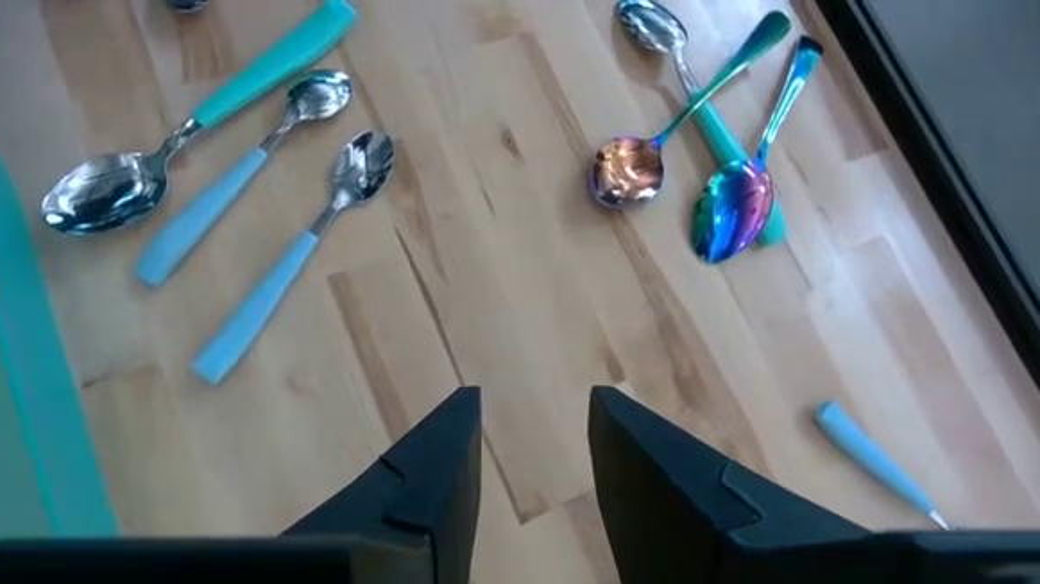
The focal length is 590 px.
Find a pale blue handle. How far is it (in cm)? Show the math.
Pixel: (183, 231)
Endpoints: (142, 278), (254, 149)
Size in pixels = √((254 − 142)² + (278 − 149)²) = 171 px
Actual size ≈ 8.6 cm
Depth = focal length × actual size / size in pixels = 590 × 8.6 / 171 = 29.7 cm
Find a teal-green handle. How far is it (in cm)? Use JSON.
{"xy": [303, 45], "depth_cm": 32.2}
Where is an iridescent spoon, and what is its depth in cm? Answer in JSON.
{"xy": [736, 199], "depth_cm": 35.3}
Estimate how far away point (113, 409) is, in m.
0.266
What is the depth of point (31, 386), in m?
0.215
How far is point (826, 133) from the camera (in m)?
0.402
